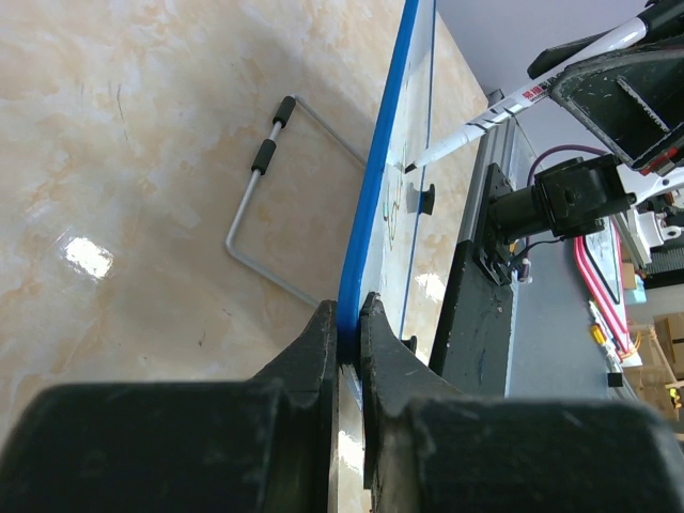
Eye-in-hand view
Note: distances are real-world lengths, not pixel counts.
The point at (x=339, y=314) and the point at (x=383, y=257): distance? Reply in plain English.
2.2 in or so.
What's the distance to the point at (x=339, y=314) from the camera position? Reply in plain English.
I'd estimate 4.4 in.
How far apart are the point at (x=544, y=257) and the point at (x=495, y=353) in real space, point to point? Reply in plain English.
Roughly 11.6 in.
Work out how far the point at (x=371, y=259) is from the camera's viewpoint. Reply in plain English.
Looks like 5.1 in.
